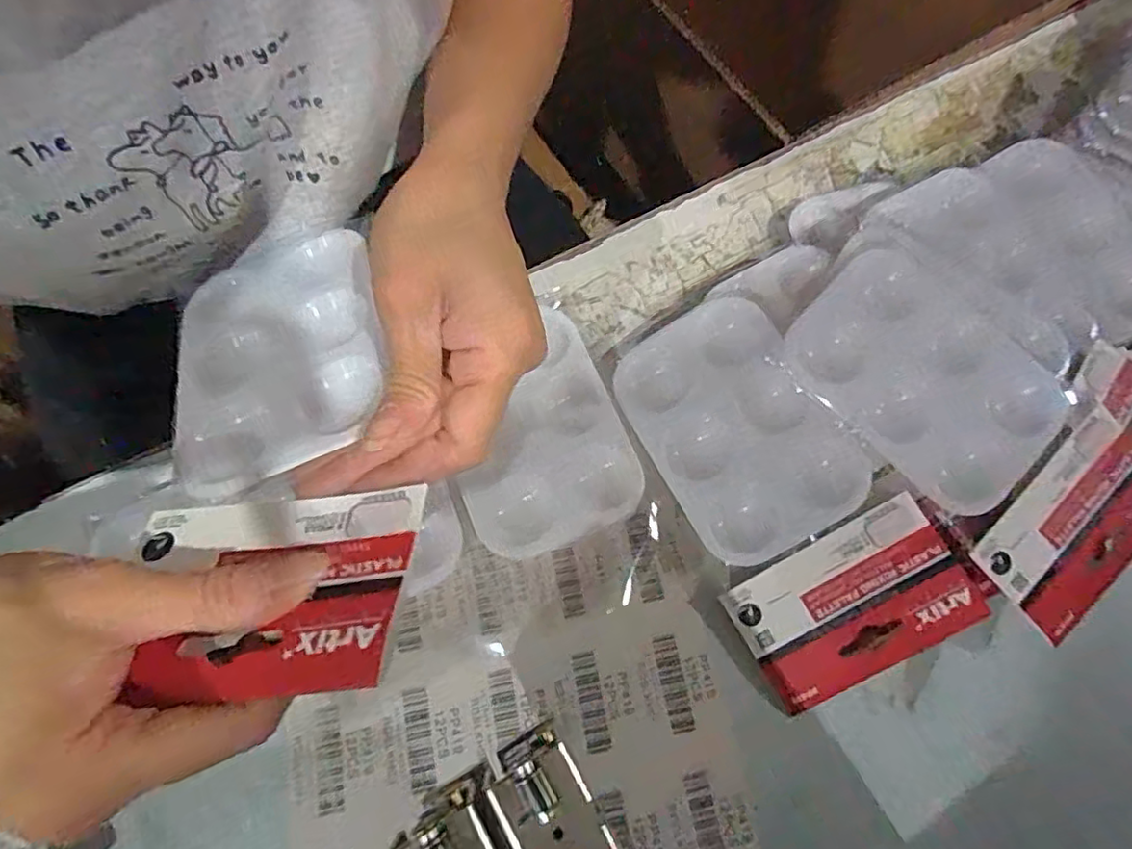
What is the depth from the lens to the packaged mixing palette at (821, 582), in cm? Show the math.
Edge pixels: (696, 309), (899, 664)
Physical size across the view ≈ 19.9 cm
Size in pixels = sqrt((899 - 696)^2 + (664 - 309)^2) = 409 px
Focal length ≈ 610 px
Depth = focal length * physical size / size in pixels = 610 * 19.9 / 409 = 29.7 cm
